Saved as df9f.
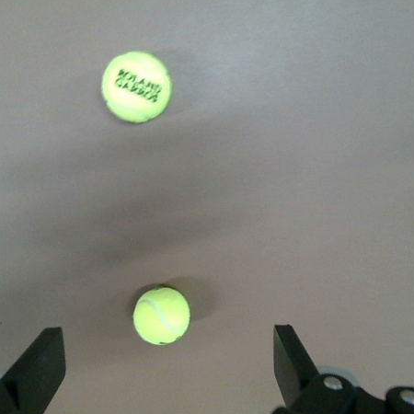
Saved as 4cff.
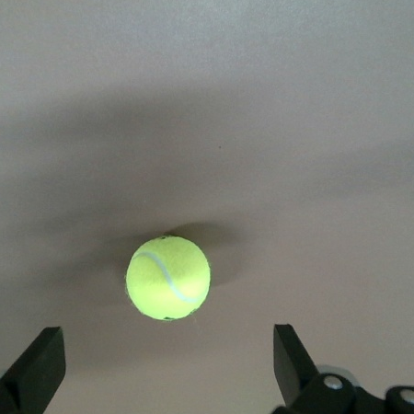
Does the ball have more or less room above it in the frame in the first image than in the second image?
Less.
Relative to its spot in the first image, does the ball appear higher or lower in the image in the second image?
Lower.
